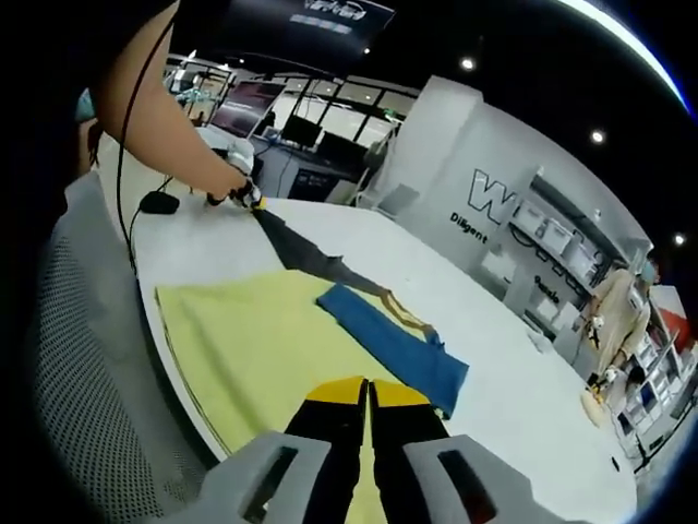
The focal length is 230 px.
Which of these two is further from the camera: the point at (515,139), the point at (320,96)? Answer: the point at (320,96)
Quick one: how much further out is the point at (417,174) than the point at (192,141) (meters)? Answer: 2.19 meters
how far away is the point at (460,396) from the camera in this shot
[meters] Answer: 0.33 meters
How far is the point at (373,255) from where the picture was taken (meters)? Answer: 0.68 meters
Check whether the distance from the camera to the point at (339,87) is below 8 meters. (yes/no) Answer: yes
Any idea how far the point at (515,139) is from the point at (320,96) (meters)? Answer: 3.72 meters
